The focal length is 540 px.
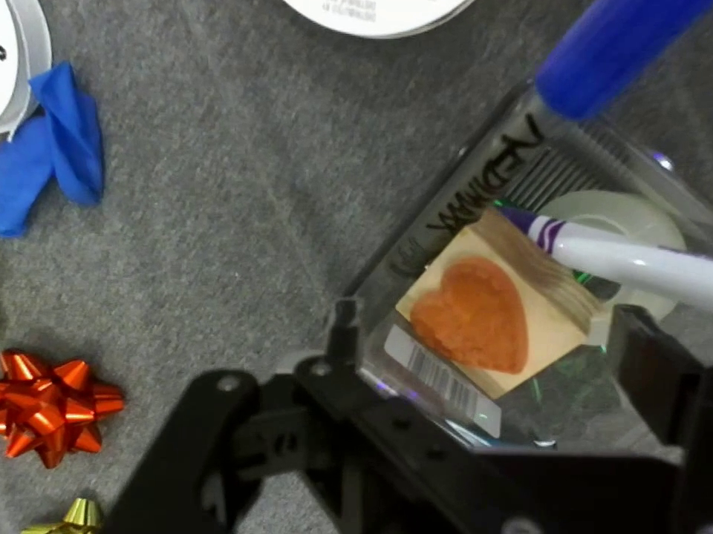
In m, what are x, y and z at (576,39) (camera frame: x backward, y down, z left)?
(-0.107, -0.046, -0.044)

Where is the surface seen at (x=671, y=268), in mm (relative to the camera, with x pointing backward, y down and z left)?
(-147, 0, -88)

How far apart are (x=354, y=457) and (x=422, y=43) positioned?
0.164m

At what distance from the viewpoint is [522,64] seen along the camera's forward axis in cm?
20.2

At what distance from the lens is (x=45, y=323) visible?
28.4 centimetres

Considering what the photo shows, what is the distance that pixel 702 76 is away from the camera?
19.1 cm

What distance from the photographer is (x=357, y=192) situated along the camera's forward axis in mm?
231

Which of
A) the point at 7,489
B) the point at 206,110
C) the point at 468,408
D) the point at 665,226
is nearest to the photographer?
the point at 665,226

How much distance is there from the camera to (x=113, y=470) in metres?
0.310

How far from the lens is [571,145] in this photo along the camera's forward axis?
0.578ft

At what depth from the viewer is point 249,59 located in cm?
22.1

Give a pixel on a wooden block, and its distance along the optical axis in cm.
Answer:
(488, 297), 17.0 cm

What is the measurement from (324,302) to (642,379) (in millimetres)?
144

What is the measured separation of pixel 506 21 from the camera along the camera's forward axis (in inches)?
7.80

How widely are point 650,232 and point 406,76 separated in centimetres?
10.7

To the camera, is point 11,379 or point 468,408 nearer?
point 468,408

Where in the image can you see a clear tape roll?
(648, 215)

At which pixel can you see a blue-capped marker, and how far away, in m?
(615, 59), 0.104 m

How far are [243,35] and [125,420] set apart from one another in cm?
20.5

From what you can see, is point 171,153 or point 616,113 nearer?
point 616,113
